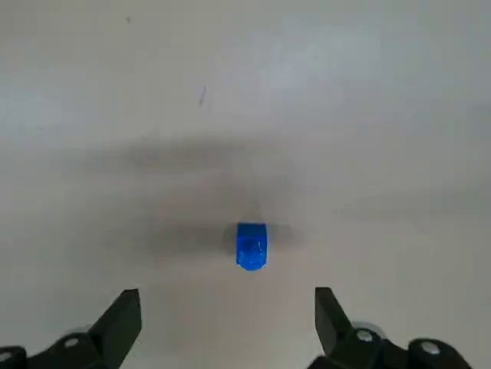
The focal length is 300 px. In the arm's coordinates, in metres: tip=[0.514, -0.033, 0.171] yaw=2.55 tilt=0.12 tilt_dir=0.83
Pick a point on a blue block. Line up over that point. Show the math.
Blue block: at (251, 234)
Spot straight below the gripper: (241, 201)
Offset right in the image ≈ 0.011 m
Offset up in the image ≈ -0.027 m
Image right, in the arm's axes = (cos(yaw), sin(yaw)) = (cos(2.55), sin(2.55)) = (-0.830, 0.558)
Image up, in the arm's axes = (-sin(yaw), cos(yaw)) = (-0.558, -0.830)
Move = offset right × image right + offset up × image up = 0.011 × (-0.830, 0.558) + (-0.027) × (-0.558, -0.830) = (0.006, 0.029) m
Target = tip + move = (0.514, -0.033) + (0.006, 0.029) = (0.520, -0.004) m
Length of the move = √(0.006² + 0.029²) = 0.030 m
Already lined up (within 0.02 m)? 0.030 ≥ 0.02, so no
